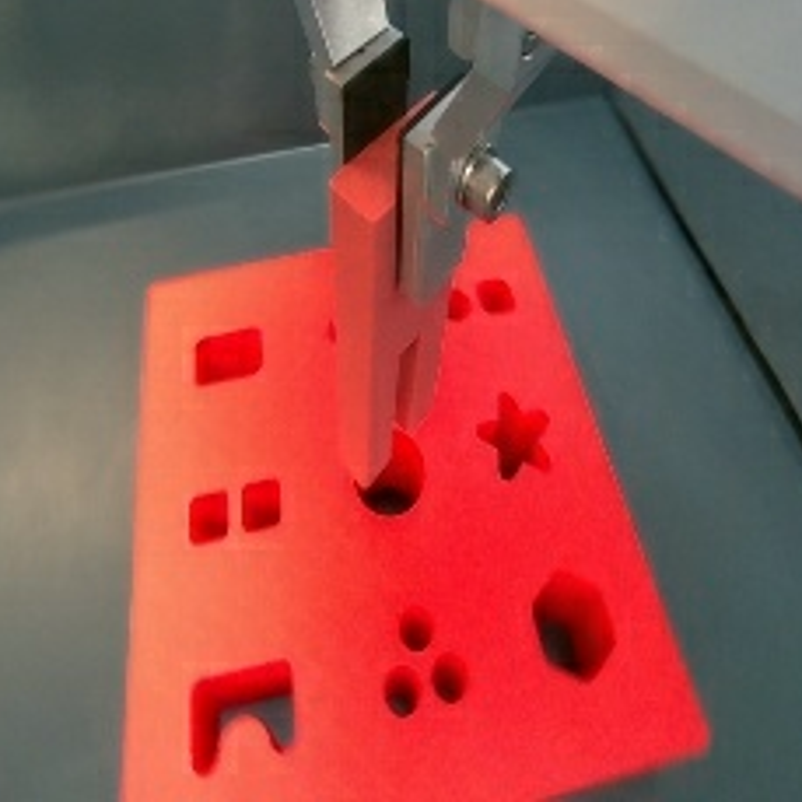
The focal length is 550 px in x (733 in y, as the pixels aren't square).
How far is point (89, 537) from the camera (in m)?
0.302
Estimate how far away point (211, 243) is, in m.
0.400
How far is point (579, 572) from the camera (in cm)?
24.2
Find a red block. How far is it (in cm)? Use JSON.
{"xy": [485, 621], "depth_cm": 23.4}
